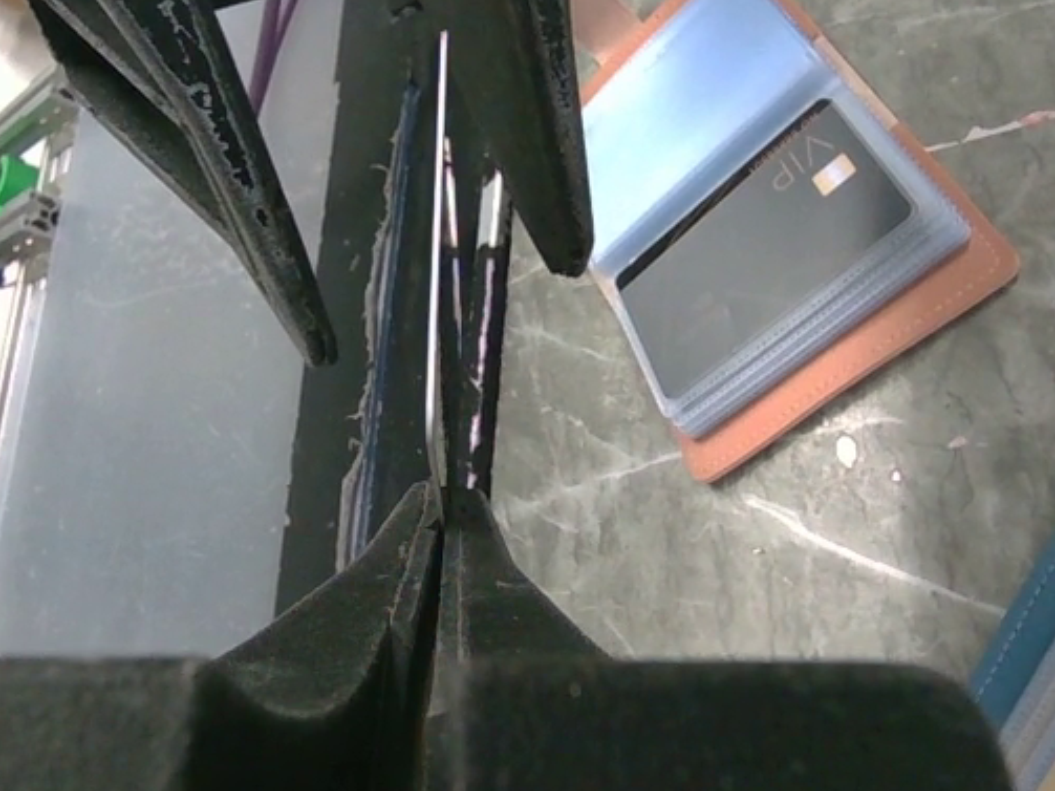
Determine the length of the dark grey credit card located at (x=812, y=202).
8.4 centimetres
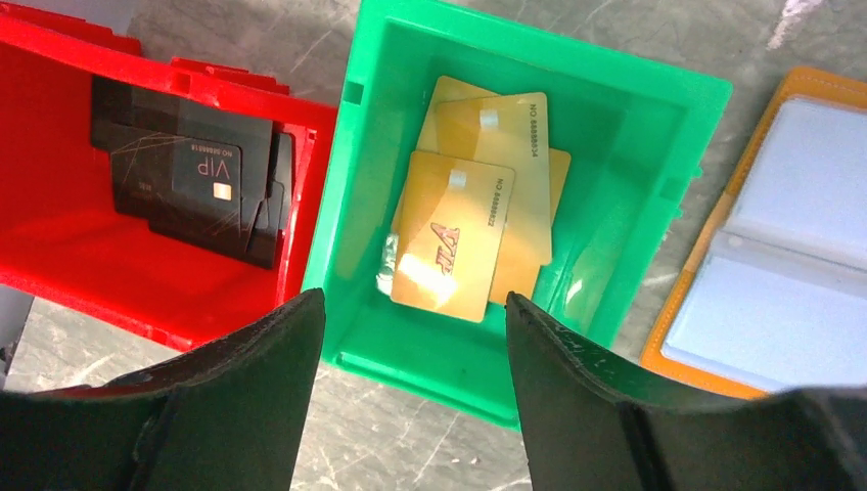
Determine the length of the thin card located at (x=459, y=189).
8.4 centimetres
